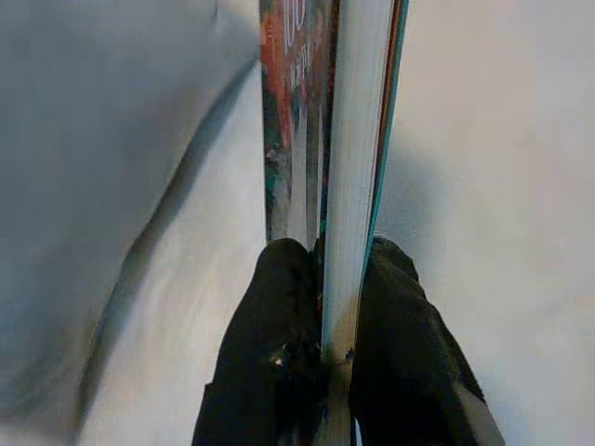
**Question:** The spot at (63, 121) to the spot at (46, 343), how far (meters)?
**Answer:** approximately 0.140 m

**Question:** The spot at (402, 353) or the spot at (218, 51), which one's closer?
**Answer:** the spot at (402, 353)

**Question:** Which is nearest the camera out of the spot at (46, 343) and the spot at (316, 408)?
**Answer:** the spot at (316, 408)

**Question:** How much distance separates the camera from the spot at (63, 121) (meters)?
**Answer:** approximately 0.240 m

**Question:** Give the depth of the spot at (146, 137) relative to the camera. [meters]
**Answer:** approximately 0.285 m

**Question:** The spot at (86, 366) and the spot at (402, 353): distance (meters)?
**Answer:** approximately 0.290 m

